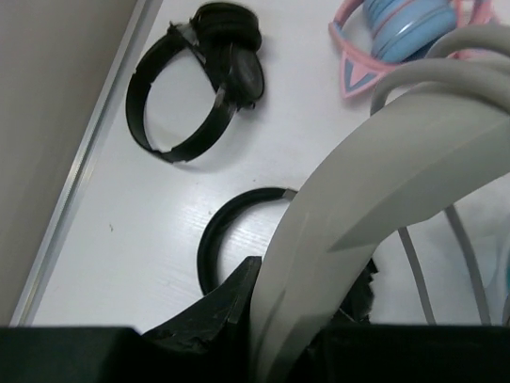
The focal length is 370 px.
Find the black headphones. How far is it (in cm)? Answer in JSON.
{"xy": [224, 38], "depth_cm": 37.5}
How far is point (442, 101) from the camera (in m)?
0.075
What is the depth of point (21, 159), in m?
0.403
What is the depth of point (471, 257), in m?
0.400
